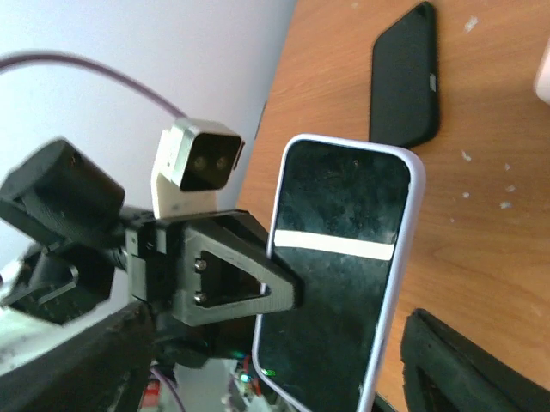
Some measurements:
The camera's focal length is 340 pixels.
For the phone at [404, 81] to come early in a sideways sweep across the picture, which side should the sweep start on, left or right?
right

To centre the white case at [415, 166] in the photo, should the camera be panned left or right?
right

